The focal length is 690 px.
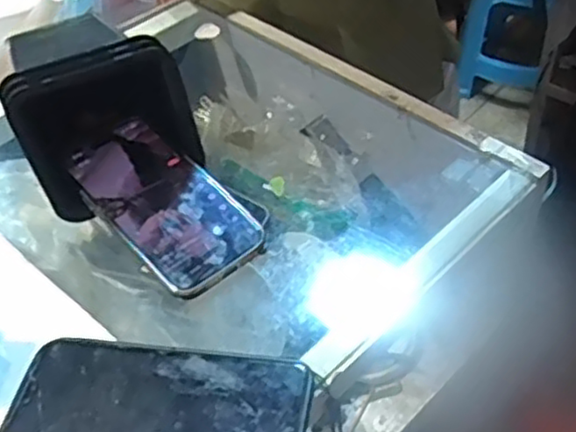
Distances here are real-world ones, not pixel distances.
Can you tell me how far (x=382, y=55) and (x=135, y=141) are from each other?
37.8cm

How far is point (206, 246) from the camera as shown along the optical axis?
453 mm

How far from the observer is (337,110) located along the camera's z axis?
2.044ft

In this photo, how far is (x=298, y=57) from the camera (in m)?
0.620

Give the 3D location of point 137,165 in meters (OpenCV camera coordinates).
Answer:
(-0.101, -0.033, 0.497)

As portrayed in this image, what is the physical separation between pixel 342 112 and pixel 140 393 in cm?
33.1

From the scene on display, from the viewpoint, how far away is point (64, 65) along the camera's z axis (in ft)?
1.473

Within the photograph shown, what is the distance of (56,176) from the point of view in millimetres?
471

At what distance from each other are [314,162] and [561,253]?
23.25 inches

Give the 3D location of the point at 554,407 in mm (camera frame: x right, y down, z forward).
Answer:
(436, 312, 1060)

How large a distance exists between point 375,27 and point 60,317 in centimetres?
49.0

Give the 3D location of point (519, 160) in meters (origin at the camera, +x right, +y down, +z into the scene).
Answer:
(0.171, -0.040, 0.496)

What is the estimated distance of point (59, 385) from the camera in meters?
0.391

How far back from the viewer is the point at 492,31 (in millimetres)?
2097

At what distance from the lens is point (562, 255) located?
3.311ft

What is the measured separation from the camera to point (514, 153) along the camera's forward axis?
0.499 meters

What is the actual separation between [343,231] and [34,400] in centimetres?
26.0

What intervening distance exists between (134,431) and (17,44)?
32.0 centimetres
